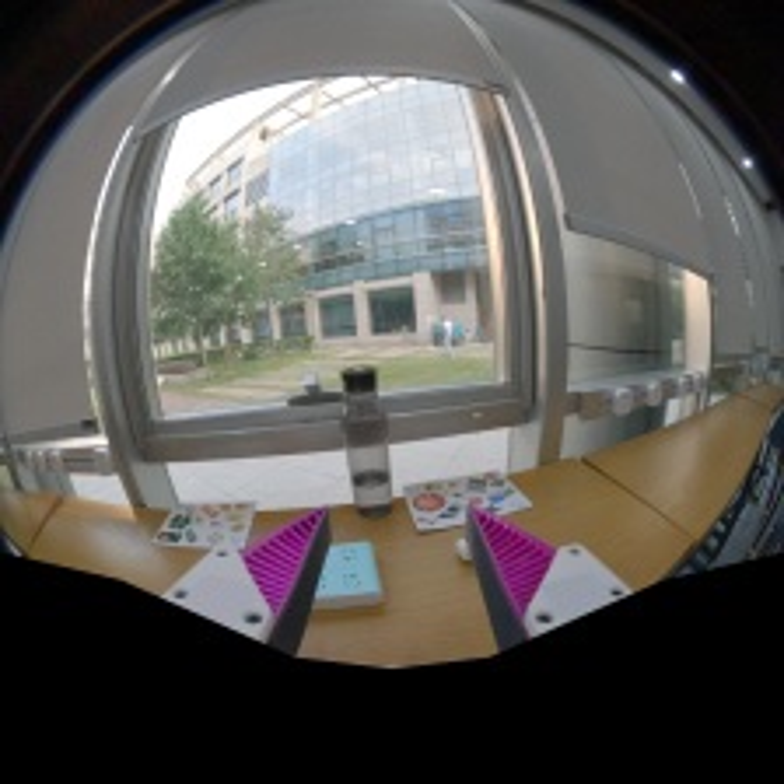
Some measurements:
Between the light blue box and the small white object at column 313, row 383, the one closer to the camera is the light blue box.
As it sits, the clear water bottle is 10 in tall.
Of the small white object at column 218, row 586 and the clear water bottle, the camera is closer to the small white object.
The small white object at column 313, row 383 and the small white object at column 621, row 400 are 31 in apart.
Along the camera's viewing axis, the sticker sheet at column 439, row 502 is 21 in out.
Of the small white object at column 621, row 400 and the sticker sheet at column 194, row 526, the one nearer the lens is the sticker sheet.
